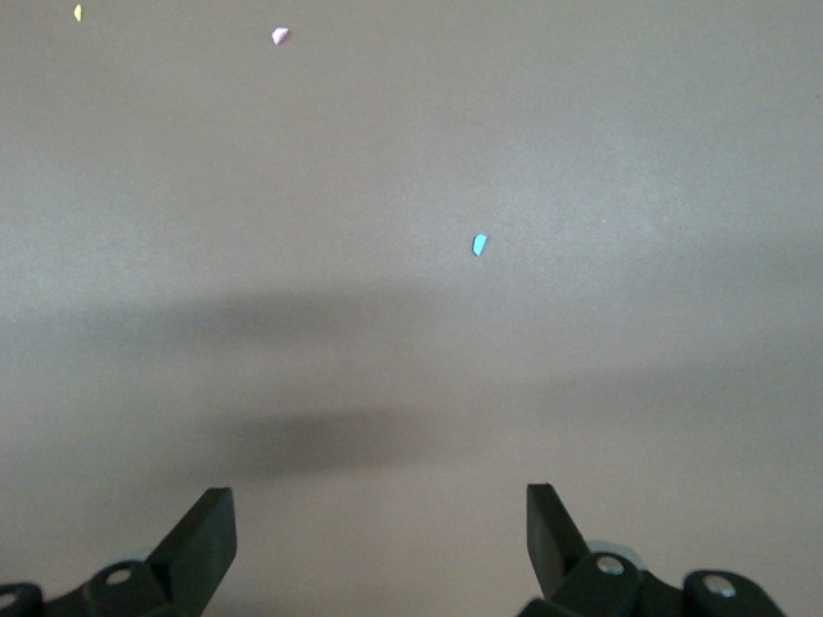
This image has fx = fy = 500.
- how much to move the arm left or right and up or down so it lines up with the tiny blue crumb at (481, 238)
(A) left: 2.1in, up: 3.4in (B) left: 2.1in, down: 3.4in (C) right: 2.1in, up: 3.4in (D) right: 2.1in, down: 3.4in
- C
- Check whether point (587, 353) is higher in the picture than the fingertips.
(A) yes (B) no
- A
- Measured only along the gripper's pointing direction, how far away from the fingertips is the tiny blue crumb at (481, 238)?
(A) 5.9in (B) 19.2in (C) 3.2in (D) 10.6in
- A
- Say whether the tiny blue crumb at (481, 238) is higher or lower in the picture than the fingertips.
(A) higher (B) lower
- A
